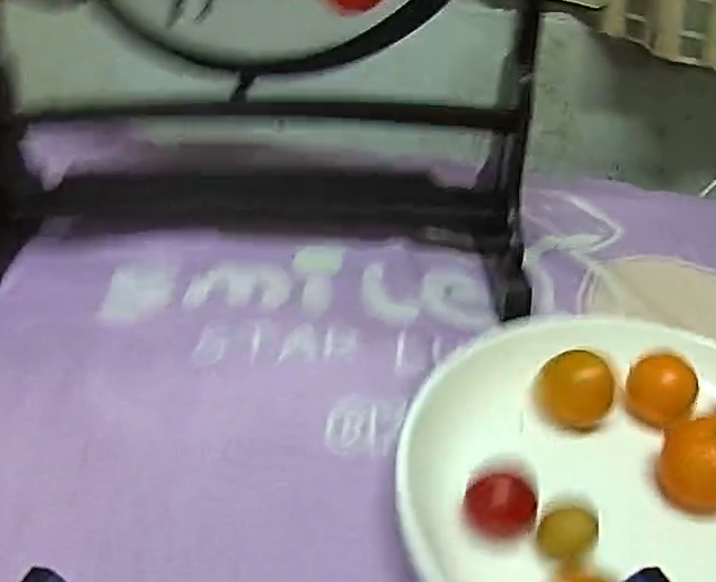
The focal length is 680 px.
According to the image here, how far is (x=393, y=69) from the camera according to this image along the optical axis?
991 millimetres

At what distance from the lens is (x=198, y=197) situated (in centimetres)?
42.5

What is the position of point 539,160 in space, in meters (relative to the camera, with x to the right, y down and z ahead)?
(0.290, -0.213, 1.057)

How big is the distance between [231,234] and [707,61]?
0.697 metres

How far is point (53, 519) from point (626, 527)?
239 mm

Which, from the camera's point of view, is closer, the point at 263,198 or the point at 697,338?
the point at 697,338

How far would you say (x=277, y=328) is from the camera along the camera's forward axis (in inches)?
14.13

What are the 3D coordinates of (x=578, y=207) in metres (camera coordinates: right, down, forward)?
(0.173, -0.069, 0.518)

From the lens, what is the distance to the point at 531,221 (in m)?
0.499

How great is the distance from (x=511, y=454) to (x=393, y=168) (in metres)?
0.208

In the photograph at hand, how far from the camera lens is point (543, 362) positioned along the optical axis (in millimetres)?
328

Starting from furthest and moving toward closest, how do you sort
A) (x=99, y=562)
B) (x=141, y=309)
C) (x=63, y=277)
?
(x=63, y=277), (x=141, y=309), (x=99, y=562)

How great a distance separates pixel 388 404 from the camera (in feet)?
1.044

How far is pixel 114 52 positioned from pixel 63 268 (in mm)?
656

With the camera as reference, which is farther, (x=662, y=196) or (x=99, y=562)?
(x=662, y=196)

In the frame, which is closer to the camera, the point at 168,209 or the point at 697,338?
the point at 697,338

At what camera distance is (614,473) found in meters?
0.287

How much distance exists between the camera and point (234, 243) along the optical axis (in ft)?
1.438

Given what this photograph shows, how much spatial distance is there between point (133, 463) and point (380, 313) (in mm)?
163

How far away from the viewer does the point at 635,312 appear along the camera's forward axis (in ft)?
1.300

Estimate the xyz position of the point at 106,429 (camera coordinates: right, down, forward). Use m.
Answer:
(-0.114, 0.061, 0.289)

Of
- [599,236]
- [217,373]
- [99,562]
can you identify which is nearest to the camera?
[99,562]

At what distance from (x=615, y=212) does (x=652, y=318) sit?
0.147m
